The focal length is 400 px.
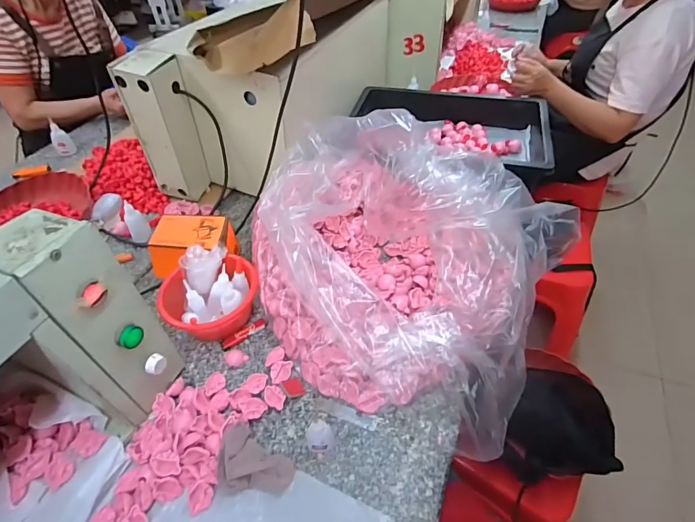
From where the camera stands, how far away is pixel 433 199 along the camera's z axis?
638 mm

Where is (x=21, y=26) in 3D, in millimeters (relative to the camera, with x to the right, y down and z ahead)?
(-875, -629, 1076)

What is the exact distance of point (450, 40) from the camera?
56.10 inches

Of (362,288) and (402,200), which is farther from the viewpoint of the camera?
(402,200)

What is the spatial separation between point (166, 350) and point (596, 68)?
1.24m

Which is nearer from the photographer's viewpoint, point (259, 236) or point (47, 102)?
point (259, 236)

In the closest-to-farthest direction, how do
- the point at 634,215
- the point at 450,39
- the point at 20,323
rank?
1. the point at 20,323
2. the point at 450,39
3. the point at 634,215

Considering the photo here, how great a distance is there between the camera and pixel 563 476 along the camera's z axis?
67.5 centimetres

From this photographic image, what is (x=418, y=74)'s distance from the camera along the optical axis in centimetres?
116.9

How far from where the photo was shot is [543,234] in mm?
704

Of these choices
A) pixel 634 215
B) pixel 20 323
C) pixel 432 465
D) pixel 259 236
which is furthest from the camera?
pixel 634 215

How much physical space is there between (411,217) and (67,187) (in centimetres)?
74.5

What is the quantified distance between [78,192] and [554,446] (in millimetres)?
1079

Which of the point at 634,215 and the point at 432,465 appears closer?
the point at 432,465

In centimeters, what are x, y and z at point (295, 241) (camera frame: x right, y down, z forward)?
(-7.7, -2.9, 59.2)

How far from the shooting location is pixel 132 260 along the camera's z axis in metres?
0.79

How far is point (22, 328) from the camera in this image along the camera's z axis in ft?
1.19

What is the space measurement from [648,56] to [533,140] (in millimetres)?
326

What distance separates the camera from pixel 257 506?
1.559 ft

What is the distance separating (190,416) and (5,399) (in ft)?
0.76

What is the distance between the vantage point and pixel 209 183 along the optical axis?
3.029 feet

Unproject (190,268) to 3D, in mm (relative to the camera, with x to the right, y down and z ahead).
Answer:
(-247, 12, 634)

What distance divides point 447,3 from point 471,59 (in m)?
0.27
